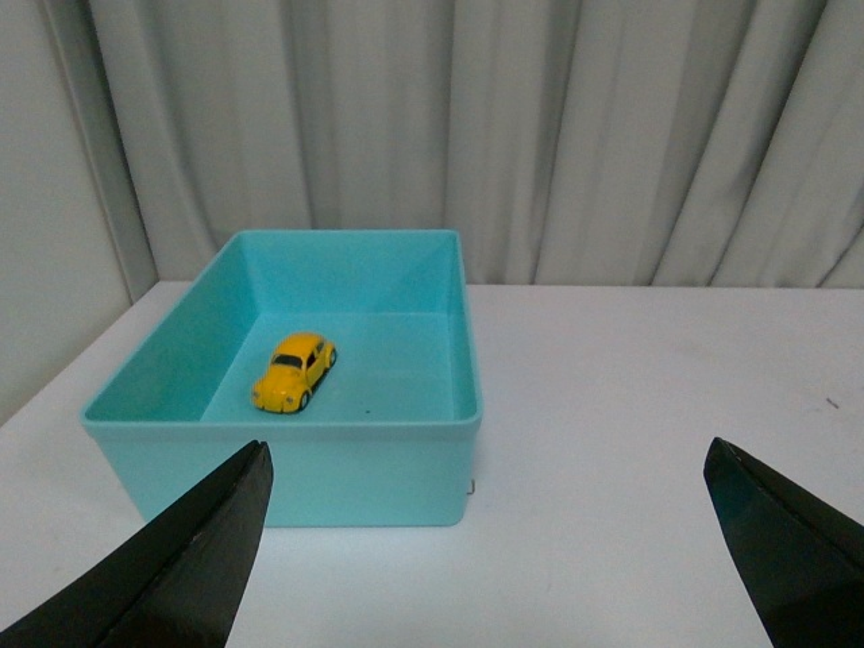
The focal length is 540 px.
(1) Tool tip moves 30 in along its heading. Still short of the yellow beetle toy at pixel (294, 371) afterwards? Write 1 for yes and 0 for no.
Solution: 0
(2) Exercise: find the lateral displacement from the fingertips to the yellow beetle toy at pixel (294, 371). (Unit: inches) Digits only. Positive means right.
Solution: -4.9
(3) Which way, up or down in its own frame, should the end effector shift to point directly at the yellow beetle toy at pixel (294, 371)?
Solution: down
